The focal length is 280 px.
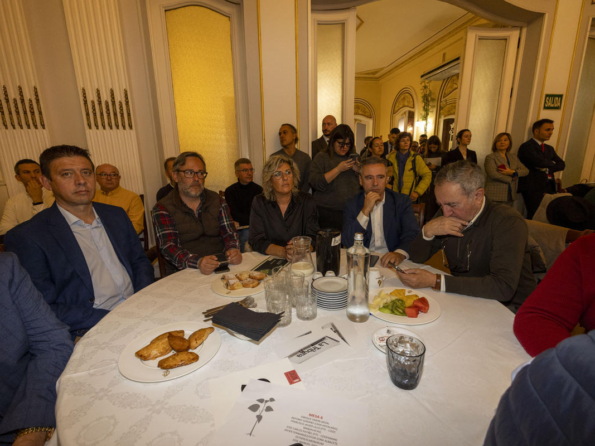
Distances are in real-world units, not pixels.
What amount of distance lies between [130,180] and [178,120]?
1156 mm

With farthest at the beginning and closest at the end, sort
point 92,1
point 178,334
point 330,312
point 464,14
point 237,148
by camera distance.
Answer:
point 464,14 > point 237,148 > point 92,1 > point 330,312 > point 178,334

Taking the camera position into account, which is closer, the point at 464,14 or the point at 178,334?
the point at 178,334

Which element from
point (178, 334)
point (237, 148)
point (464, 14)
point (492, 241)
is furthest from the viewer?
point (464, 14)

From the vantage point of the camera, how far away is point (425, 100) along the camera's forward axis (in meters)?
10.2

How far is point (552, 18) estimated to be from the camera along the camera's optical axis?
17.0ft

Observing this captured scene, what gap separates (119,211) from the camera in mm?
2054

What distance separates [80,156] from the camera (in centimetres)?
180

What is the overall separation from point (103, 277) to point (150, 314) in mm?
774

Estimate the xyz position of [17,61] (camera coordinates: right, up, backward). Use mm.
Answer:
(-3261, 1885, -3260)

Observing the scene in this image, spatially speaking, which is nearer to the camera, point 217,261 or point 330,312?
point 330,312

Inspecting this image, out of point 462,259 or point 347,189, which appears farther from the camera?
point 347,189

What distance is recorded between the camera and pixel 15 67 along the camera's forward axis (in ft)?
10.7

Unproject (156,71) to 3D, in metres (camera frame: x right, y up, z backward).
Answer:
(-1.99, 2.13, -3.95)

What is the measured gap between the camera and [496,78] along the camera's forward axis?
5824 mm

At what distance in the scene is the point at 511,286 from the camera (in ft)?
4.58

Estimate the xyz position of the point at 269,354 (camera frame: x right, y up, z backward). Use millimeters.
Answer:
(-101, -473, -1011)

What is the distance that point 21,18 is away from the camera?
320 cm

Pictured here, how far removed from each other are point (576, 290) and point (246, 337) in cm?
129

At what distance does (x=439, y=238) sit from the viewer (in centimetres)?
187

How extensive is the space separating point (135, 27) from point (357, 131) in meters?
15.6

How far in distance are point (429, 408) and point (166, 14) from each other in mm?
5154

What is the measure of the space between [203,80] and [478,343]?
15.5 feet
